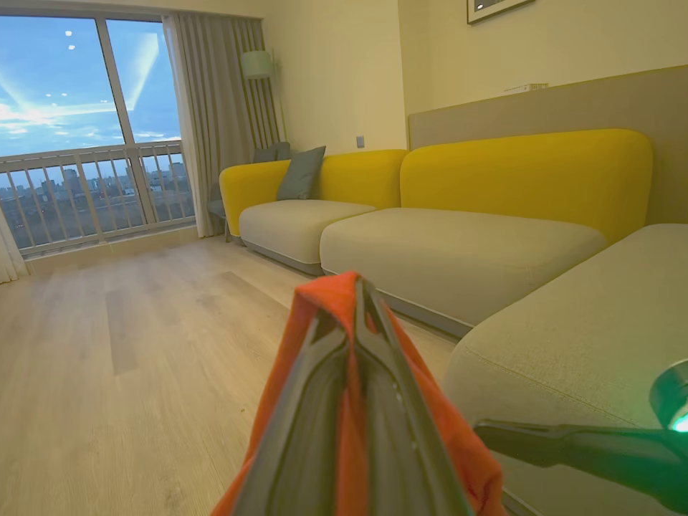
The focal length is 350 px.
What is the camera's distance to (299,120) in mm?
3694

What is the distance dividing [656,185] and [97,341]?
249.3cm

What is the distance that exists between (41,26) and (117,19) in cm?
62.9

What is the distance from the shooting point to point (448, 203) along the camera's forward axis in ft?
6.177

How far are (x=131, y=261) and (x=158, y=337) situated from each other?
69.11 inches

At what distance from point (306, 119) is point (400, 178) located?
1.815 m

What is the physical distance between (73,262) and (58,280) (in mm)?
536

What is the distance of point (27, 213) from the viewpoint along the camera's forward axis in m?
3.120

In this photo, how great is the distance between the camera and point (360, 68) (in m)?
2.730

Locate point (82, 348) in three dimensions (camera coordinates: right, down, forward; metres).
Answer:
(-1.165, 0.404, 1.588)

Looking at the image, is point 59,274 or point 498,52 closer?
point 498,52

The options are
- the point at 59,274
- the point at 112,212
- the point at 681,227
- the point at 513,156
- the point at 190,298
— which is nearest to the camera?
the point at 681,227

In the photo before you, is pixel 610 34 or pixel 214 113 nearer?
pixel 610 34

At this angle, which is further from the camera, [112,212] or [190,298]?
[112,212]

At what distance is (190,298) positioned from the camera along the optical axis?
204.8 cm

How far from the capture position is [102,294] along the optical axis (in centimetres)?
228.6

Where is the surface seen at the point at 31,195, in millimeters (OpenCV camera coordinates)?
(-2792, -560, 3126)

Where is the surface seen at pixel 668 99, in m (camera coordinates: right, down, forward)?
(1.226, -0.602, 1.203)

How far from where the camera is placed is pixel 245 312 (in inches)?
69.24

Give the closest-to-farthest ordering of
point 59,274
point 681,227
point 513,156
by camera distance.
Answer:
point 681,227 → point 513,156 → point 59,274

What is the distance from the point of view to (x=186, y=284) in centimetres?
228.7

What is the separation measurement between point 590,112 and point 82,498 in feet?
7.097

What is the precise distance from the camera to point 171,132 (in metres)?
3.783
